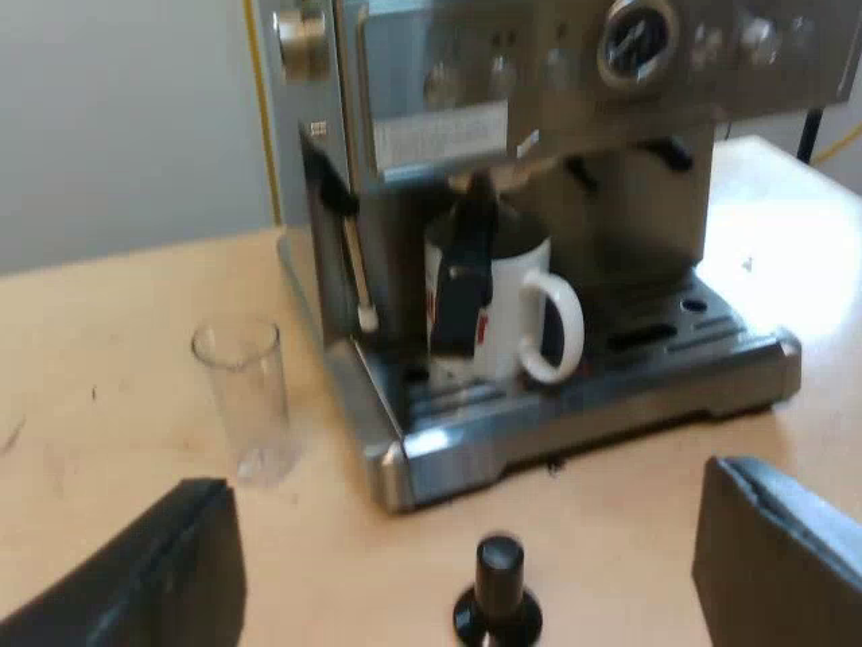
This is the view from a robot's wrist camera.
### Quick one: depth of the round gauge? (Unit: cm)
~40.7 centimetres

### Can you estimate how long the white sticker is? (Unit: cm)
~6.8 centimetres

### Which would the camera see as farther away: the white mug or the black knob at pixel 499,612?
The white mug

